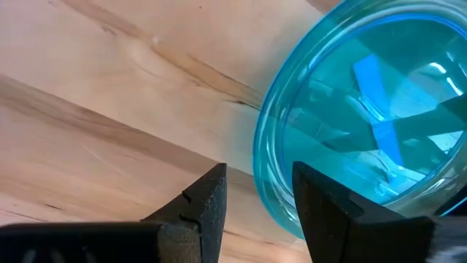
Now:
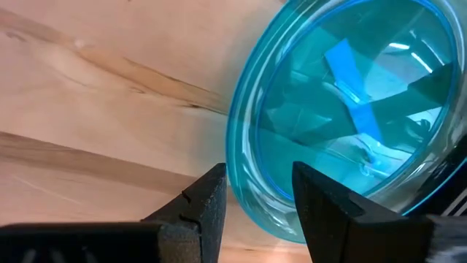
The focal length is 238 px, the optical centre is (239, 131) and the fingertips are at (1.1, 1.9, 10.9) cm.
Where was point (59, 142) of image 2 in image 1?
[124, 121]
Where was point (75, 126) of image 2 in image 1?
[139, 108]
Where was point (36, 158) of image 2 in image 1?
[104, 133]
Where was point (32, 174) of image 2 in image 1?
[98, 146]
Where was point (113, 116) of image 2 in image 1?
[170, 104]
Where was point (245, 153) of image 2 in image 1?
[268, 149]
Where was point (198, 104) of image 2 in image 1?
[244, 101]
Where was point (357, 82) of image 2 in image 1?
[381, 100]
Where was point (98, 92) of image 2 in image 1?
[162, 82]
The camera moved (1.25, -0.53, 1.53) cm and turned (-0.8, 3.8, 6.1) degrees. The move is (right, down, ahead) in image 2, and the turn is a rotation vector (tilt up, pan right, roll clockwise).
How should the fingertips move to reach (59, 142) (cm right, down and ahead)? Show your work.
Same point in image 1: (124, 121)
Lens distortion: small
Corrected for the turn = (124, 121) rotated by (0.8, -3.8, -6.1) degrees = (103, 131)
Shift in x = 103 - 59 = 44 px
Pixels from centre = 103 - 239 = -136 px
Depth = (focal length * move right - pixels from centre * move ahead) / shift = (238 * 1.25 - (-136) * 1.53) / 44 = (297.5 - (-208.08)) / 44 = 505.58 / 44 = 11.5 cm
Right of the camera = (x - centre x) * depth / focal length = (59 - 239) * 11.5 / 238 = -8.7 cm
Down from the camera = (y - centre y) * depth / focal length = (142 - 131) * 11.5 / 238 = 0.5 cm
Offset = (right, down, depth) - fingertips = (-8.7, 0.5, 11.5) - (1.1, 1.9, 10.9) = (-9.8, -1.4, 0.6) cm
Would the fingertips close on that exact spot? no
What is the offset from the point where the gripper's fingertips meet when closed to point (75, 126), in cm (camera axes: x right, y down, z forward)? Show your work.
Same point in image 1: (139, 108)
Lens distortion: small
Corrected for the turn = (139, 108) rotated by (0.8, -3.8, -6.1) degrees = (118, 116)
Shift in x = 118 - 75 = 43 px
Pixels from centre = 118 - 239 = -121 px
Depth = (focal length * move right - pixels from centre * move ahead) / shift = (238 * 1.25 - (-121) * 1.53) / 43 = (297.5 - (-185.13)) / 43 = 482.63 / 43 = 11.2 cm
Right of the camera = (x - centre x) * depth / focal length = (75 - 239) * 11.2 / 238 = -7.7 cm
Down from the camera = (y - centre y) * depth / focal length = (126 - 131) * 11.2 / 238 = -0.2 cm
Offset = (right, down, depth) - fingertips = (-7.7, -0.2, 11.2) - (1.1, 1.9, 10.9) = (-8.8, -2.1, 0.3) cm
Would the fingertips close on that exact spot? no
